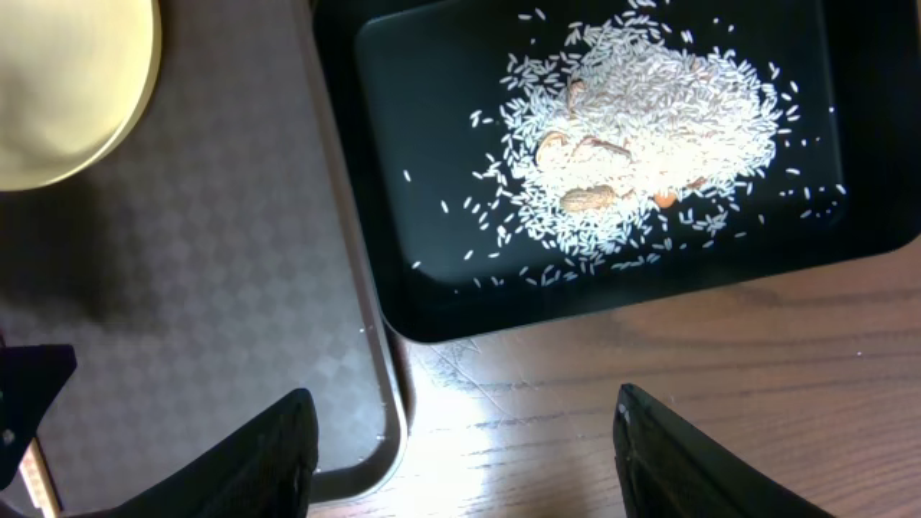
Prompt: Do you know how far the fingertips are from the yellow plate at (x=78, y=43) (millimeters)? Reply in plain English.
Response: Straight-line range from the fingertips to the yellow plate at (x=78, y=43): 317 millimeters.

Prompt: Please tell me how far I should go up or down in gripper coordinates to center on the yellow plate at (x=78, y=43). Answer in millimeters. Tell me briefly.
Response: Go 72 millimeters up.

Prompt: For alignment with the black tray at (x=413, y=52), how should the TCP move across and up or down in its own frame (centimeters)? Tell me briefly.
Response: You'd move 2.5 centimeters to the left and 6.7 centimeters up.

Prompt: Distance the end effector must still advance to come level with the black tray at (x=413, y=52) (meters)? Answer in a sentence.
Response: The gripper's remaining advance to be level with the black tray at (x=413, y=52) is 0.209 meters.

